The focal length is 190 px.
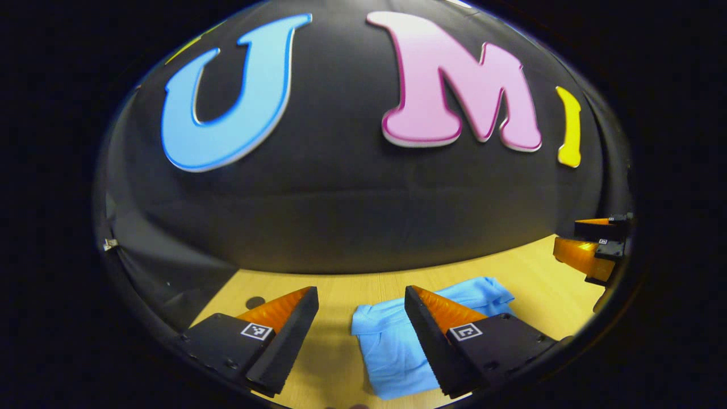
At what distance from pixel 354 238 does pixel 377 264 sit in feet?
0.322

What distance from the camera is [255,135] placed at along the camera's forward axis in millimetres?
187

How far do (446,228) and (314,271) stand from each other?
288 millimetres

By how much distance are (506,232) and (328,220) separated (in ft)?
1.245

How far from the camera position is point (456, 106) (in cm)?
19.0

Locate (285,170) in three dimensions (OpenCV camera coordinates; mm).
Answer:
(-108, -57, 222)

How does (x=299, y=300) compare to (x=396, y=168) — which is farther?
(x=396, y=168)

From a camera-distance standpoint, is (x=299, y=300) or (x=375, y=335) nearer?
(x=299, y=300)

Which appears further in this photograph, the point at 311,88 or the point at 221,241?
the point at 221,241

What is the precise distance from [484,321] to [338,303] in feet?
1.038

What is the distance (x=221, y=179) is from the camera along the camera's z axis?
0.710 ft

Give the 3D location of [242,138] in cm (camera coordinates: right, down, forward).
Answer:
(-16.5, -10.5, 18.5)

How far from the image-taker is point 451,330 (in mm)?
63

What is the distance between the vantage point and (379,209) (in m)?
0.269

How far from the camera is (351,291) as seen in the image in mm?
349

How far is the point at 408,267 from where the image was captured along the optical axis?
14.41 inches

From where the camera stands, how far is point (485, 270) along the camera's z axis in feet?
1.133

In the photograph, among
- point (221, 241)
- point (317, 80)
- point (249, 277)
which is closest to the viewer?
point (317, 80)

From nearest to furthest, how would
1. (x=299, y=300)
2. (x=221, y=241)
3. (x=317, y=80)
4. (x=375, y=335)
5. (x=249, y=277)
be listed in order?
1. (x=299, y=300)
2. (x=317, y=80)
3. (x=375, y=335)
4. (x=221, y=241)
5. (x=249, y=277)

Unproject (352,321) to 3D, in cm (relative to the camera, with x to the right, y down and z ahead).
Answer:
(-2.6, 22.9, 27.0)

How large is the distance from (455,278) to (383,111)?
390 millimetres

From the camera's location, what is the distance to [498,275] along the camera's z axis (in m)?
0.318

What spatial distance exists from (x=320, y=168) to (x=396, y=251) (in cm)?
21.6
